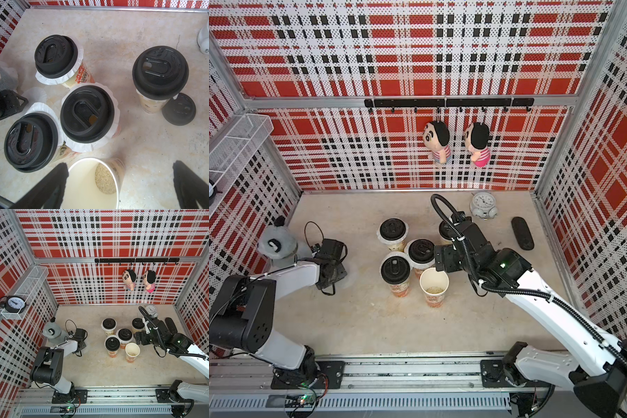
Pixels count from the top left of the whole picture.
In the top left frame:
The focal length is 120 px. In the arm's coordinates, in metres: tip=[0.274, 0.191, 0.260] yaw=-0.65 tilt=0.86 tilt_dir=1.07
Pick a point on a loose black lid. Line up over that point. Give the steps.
Loose black lid: pixel (178, 110)
Going straight down, the gripper lands at: (135, 161)
Gap right in the image ≈ 0.127 m
Gap up in the image ≈ 0.123 m
Image right, in the arm's axes = (cos(yaw), sin(yaw)) = (cos(-0.65), sin(-0.65)) = (0.796, -0.605)
Image up, in the arm's axes = (-sin(yaw), cos(yaw)) = (0.605, 0.796)
Move = gap right · image right + gap up · image up = 0.127 · (0.796, -0.605) + 0.123 · (0.605, 0.796) = (0.176, 0.021) m
New position = tip + move = (0.274, 0.191) + (0.176, 0.021) = (0.450, 0.212) m
Length of the move = √(0.176² + 0.021²) = 0.177 m
Lined up already (within 0.02 m)? 0.177 ≥ 0.02, so no
